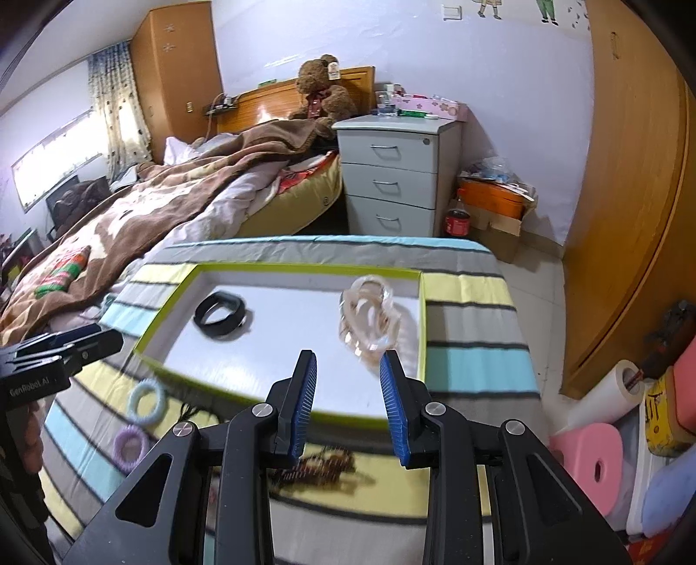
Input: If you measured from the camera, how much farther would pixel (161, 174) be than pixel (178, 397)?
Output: ~978 mm
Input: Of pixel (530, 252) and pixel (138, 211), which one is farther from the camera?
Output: pixel (530, 252)
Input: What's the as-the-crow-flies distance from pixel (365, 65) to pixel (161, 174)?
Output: ~1285 mm
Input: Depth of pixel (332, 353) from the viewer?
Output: ~232 mm
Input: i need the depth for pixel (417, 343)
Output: ~231 mm
